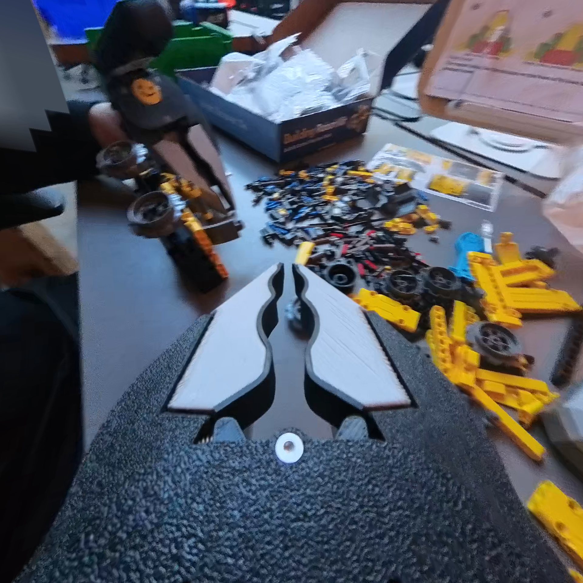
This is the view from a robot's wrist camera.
The camera is separated from the spot at 180,95 by 27.6cm.
From the lens, the spot at 301,5 is about 54.7cm away.
In the real scene, the spot at 180,95 and the spot at 154,302 are separated by 23.6cm, point to point.
The spot at 210,279 appears at a camera distance of 22.9cm.
A straight line from the spot at 534,54 to the spot at 301,5 would be 49.7cm long.
The range from the camera to the spot at 390,105 is 58.0cm.
